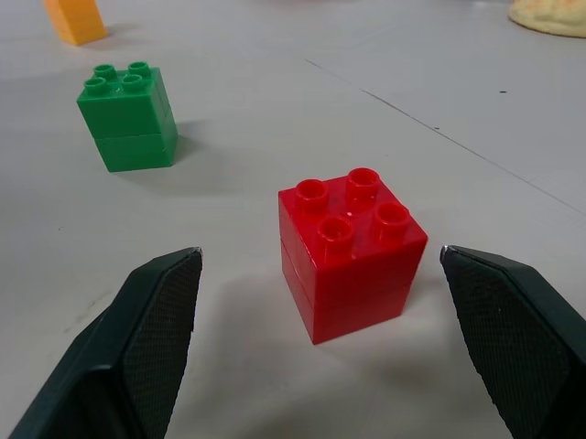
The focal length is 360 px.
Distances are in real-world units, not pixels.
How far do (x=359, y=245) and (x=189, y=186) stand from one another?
0.317ft

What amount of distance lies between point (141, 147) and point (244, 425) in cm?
12.7

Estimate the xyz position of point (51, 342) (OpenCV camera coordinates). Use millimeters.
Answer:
(-71, 37, 108)

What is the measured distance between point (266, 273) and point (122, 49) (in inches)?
10.49

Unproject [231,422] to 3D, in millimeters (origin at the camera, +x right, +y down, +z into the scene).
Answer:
(-14, 50, 88)

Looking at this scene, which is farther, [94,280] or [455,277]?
[94,280]

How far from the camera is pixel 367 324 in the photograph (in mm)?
108

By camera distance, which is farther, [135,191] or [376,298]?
[135,191]

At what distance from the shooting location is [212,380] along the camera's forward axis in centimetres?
9.6

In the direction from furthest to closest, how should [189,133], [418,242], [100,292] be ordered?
[189,133]
[100,292]
[418,242]

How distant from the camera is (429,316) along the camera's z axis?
0.11m

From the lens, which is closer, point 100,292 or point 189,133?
point 100,292

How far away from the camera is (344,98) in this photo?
0.22m

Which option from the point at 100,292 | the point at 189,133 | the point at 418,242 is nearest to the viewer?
the point at 418,242

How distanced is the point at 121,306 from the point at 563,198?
0.546 ft

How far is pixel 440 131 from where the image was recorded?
7.35 inches

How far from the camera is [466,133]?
185 millimetres

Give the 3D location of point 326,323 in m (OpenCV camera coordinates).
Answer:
(0.010, 0.028, 0.099)

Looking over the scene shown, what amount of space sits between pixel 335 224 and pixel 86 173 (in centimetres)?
13.7

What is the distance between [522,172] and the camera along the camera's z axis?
0.526 ft

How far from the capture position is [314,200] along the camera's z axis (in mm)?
93

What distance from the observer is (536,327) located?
0.209 ft

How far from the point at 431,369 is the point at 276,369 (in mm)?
42
